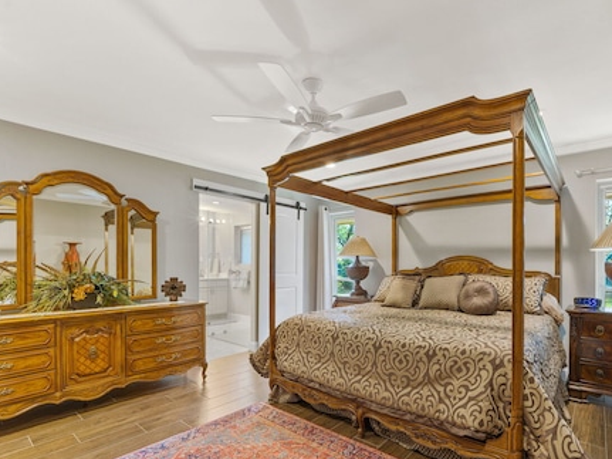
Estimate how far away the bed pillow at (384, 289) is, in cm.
410.4
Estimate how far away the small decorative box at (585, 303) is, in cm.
309.5
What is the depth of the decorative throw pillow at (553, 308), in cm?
311.7
